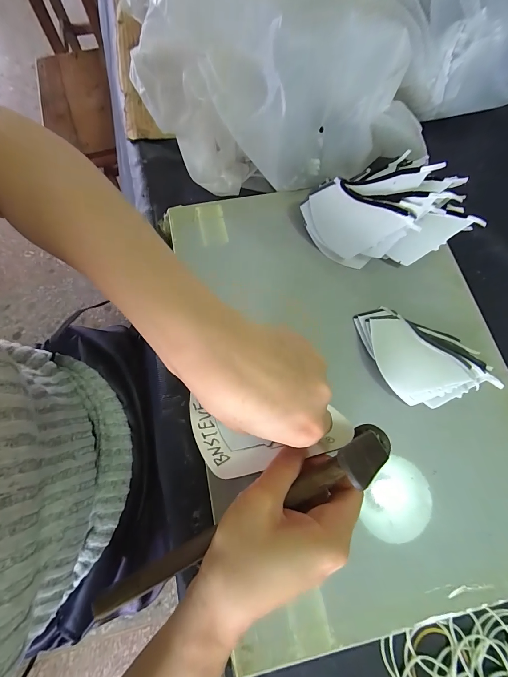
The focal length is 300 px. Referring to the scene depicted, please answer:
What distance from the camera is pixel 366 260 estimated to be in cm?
30.0

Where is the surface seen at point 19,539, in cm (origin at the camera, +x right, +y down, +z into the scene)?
(-12.4, 10.6, 15.8)

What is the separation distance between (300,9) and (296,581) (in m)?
0.422

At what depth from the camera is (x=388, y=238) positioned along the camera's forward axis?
0.909ft

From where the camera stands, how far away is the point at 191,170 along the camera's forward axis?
338mm

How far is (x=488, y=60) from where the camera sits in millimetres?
331

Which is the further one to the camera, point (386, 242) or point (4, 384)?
point (386, 242)

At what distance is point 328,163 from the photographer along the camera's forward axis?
31.6 cm

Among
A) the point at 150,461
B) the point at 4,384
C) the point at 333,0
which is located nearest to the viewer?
the point at 4,384

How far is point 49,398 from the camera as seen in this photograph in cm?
25.3

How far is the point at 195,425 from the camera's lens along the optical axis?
250 mm

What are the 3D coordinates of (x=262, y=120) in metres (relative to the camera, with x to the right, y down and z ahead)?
(0.008, -0.213, 0.292)

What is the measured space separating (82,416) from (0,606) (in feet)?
0.518

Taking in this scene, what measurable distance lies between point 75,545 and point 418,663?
0.279 meters

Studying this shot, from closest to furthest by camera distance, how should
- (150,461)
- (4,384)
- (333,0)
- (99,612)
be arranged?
(4,384)
(99,612)
(333,0)
(150,461)

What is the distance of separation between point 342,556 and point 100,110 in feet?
3.087

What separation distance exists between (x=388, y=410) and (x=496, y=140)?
14.90 inches

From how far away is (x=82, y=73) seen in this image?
725 mm

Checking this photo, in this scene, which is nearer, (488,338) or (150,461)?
(488,338)

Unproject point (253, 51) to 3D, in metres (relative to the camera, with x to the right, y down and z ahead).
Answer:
(-0.001, -0.269, 0.281)

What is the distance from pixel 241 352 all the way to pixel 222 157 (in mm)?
279

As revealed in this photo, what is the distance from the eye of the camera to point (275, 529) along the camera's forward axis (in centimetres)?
16.7

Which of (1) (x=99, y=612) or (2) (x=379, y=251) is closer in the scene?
(1) (x=99, y=612)
